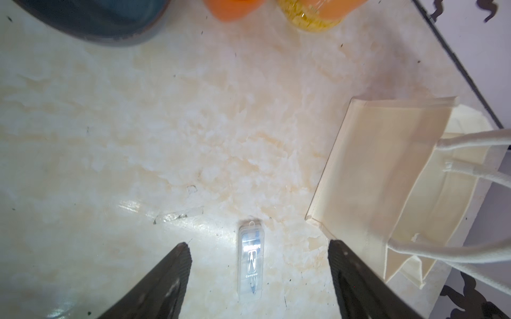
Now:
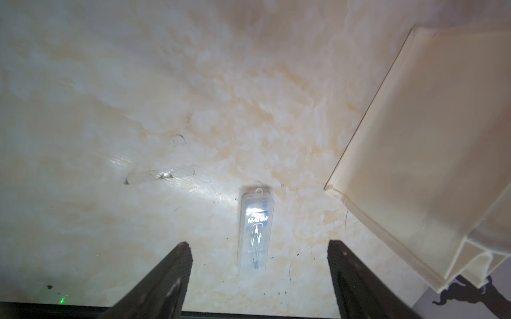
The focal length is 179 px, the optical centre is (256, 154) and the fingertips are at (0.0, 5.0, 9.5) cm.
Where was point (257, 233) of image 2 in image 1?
[252, 259]
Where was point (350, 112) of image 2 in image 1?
[316, 158]
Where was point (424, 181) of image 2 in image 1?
[365, 207]
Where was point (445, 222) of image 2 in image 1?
[376, 235]
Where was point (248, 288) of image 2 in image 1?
[248, 314]
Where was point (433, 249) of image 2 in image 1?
[374, 257]
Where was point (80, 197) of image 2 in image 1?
[122, 235]
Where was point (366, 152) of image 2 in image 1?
[333, 187]
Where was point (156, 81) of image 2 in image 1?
[179, 152]
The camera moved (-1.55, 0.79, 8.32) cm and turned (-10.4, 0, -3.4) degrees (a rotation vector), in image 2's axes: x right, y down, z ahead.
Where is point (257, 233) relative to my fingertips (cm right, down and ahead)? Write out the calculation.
Match in image 1: (252, 259)
Lens distortion: small, but non-square pixels can throw off triangulation
Estimated depth ≈ 24.0 cm
Right of the camera ≈ 0.1 cm
Down from the camera ≈ 10.0 cm
Offset = (right, down, depth) - fingertips = (0.1, 10.0, 24.0) - (0.0, 5.0, 9.5) = (0.1, 5.0, 14.5) cm
Is that point where the fingertips would close? no
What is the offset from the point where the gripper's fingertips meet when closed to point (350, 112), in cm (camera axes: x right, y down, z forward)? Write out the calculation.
Match in image 1: (316, 158)
Lens distortion: small
Corrected for the turn = (316, 158) rotated by (10.4, 0, 3.4) degrees = (317, 129)
Shift in x = 317 - 350 = -33 px
Pixels from centre = 317 - 256 = 61 px
Depth = (focal length * move right - pixels from centre * move ahead) / shift = (179 * (-1.55) - 61 * 8.32) / (-33) = (-277.45 - 507.52) / (-33) = -784.97 / (-33) = 23.8 cm
Right of the camera ≈ 12.5 cm
Down from the camera ≈ -5.2 cm
Offset = (right, down, depth) - fingertips = (12.5, -5.2, 23.8) - (0.0, 5.0, 9.5) = (12.5, -10.2, 14.3) cm
Is that point where the fingertips would close? no
